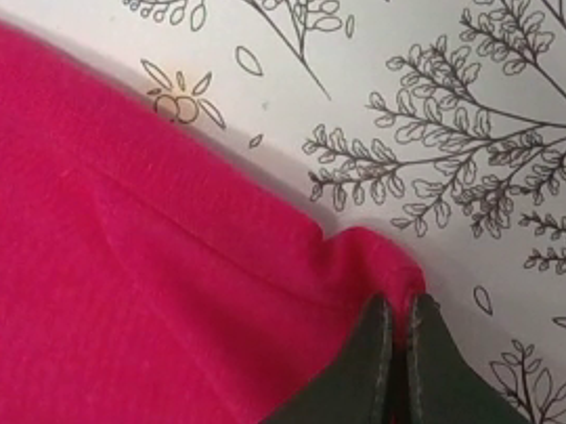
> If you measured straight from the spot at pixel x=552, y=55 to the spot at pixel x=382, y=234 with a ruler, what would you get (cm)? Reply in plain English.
In the real scene, the spot at pixel x=552, y=55 and the spot at pixel x=382, y=234 are separated by 4.4 cm, point to point.
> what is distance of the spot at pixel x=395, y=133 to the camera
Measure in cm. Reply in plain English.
Judging by eye, the spot at pixel x=395, y=133 is 14.7 cm from the camera.
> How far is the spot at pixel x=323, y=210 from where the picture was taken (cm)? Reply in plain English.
The camera is separated from the spot at pixel x=323, y=210 by 15.5 cm.
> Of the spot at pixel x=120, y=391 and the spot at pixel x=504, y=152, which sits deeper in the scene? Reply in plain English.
Between the spot at pixel x=504, y=152 and the spot at pixel x=120, y=391, the one that lies farther from the camera is the spot at pixel x=120, y=391.
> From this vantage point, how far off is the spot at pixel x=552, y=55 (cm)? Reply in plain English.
From where the picture was taken, the spot at pixel x=552, y=55 is about 13.6 cm away.
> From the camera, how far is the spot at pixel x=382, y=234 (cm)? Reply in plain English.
Relative to the camera, the spot at pixel x=382, y=234 sits at a depth of 15.2 cm.
